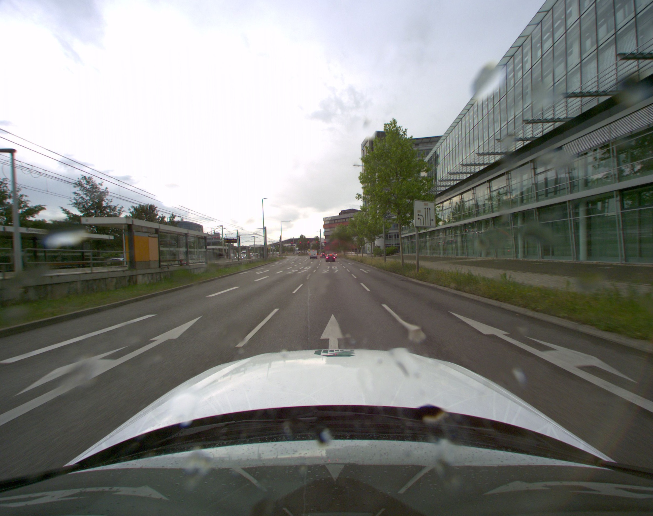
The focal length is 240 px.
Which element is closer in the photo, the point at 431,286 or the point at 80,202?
the point at 431,286

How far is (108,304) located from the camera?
25.5 ft

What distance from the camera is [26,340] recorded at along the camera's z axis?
4.69 meters

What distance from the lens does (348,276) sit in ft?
58.6

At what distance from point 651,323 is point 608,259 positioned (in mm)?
15838

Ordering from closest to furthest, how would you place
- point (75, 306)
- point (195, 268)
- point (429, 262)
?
point (75, 306), point (195, 268), point (429, 262)

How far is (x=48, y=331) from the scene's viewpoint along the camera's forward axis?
5.35 meters

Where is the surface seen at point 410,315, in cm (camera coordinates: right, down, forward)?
(199, 146, 613)

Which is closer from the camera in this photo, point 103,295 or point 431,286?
point 103,295

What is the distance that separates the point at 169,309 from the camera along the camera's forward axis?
24.1 ft

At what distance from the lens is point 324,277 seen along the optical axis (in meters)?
16.8

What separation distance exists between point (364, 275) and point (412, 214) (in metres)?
5.46

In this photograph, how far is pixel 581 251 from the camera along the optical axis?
15.9 metres

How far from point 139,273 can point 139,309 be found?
6897mm

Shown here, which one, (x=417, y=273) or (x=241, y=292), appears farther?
(x=417, y=273)

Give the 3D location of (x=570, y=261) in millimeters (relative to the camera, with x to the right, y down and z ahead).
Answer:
(15159, 326, 15479)

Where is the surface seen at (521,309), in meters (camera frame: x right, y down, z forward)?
(4.80, 1.31, 6.17)

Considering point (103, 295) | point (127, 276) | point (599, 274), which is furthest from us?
point (127, 276)

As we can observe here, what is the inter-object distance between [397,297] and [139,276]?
43.5 ft

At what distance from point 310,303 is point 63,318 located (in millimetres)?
6412

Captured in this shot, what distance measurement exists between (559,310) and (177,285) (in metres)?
14.9

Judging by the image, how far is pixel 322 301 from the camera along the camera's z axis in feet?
26.6

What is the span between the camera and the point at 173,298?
30.6ft
